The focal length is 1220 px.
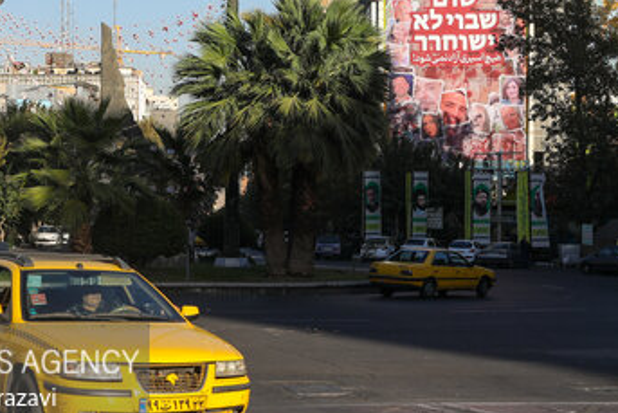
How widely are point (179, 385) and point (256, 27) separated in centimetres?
2771

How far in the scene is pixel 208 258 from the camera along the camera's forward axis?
45.4m

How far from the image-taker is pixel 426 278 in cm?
3462

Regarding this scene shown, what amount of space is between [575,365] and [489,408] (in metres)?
5.16

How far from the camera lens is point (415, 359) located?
1811 cm

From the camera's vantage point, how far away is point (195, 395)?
9217 mm

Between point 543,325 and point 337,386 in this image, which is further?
point 543,325

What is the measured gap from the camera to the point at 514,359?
18509 mm

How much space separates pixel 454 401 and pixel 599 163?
186ft

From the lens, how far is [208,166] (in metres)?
35.5

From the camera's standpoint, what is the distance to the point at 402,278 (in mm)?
34370

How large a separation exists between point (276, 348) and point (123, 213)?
17.9 metres

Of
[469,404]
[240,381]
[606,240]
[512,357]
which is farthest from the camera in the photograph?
[606,240]

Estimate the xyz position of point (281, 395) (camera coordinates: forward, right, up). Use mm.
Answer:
(13814, -304, -2122)

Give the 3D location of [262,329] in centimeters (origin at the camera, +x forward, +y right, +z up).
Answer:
(2235, -85, -223)

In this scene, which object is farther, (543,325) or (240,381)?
(543,325)

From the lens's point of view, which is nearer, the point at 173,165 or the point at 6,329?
the point at 6,329

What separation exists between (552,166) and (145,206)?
43994 mm

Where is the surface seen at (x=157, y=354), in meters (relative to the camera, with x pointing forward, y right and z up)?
(9.12, -1.12, -1.10)

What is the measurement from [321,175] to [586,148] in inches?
1466

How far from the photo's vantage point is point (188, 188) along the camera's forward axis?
128 feet

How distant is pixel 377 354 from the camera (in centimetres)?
1874

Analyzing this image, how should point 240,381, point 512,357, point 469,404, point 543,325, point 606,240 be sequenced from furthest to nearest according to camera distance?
point 606,240, point 543,325, point 512,357, point 469,404, point 240,381
